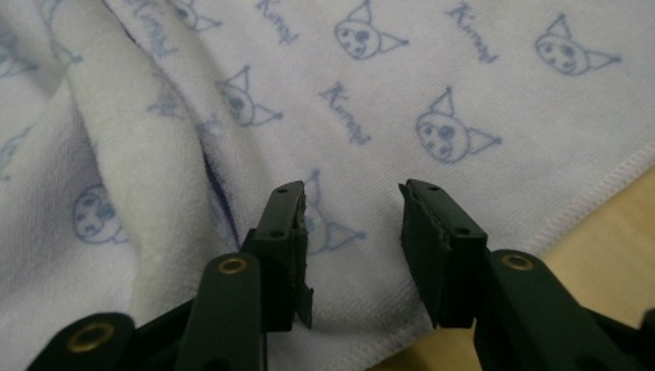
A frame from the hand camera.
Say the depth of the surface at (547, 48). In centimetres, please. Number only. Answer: 15.2
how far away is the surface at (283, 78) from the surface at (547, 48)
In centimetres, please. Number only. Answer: 12.2
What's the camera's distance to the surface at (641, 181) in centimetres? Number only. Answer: 12.0
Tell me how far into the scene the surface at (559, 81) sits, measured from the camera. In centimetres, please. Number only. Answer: 14.5
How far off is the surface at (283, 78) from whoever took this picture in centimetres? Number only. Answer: 16.0
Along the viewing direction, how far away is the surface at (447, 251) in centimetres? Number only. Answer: 7.3
